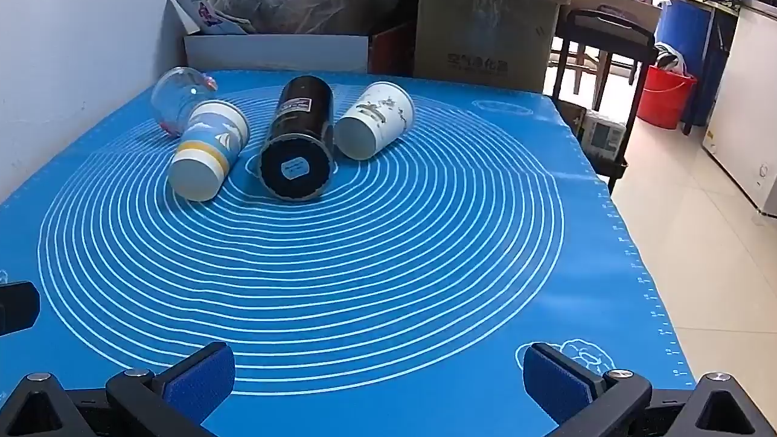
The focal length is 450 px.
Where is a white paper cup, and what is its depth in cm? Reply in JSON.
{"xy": [382, 114], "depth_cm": 45.4}
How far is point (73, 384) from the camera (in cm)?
22.4
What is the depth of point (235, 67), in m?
0.745
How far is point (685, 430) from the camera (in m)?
0.062
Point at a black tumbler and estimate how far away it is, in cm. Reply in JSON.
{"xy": [298, 146], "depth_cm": 37.4}
